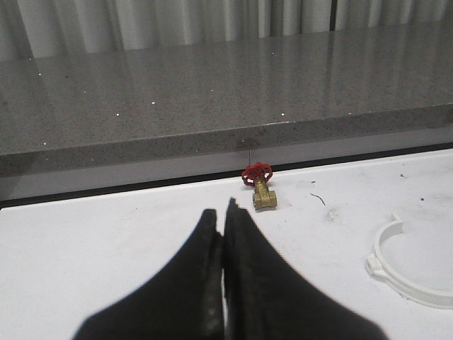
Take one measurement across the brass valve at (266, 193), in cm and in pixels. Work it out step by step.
Physical size ≈ 3.0 cm
Endpoints: (255, 193), (274, 193)
Size in pixels = 274 - 255 = 19 px
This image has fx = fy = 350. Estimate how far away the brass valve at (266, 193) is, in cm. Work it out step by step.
Depth = focal length · physical size / size in pixels = 350 · 3.0 / 19 = 55.3 cm
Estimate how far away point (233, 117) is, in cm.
60.7
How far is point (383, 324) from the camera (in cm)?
36.1
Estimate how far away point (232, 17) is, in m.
1.094
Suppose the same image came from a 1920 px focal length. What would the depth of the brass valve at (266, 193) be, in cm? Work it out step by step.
Depth = focal length · physical size / size in pixels = 1920 · 3.0 / 19 = 303.2 cm
